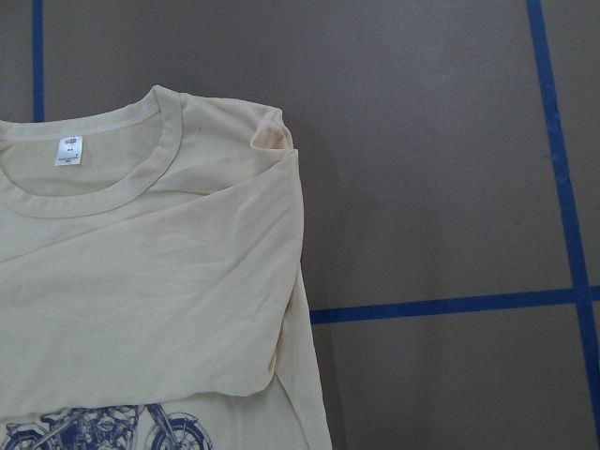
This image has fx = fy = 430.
- lens-to-spot at x=432, y=239 distance: 305 mm
- depth at the spot at x=313, y=412: 289 mm
- the spot at x=322, y=307–the spot at x=111, y=166 distance: 201 mm
- camera range to the spot at x=111, y=166: 347 mm
- the spot at x=322, y=307 camera distance: 310 mm
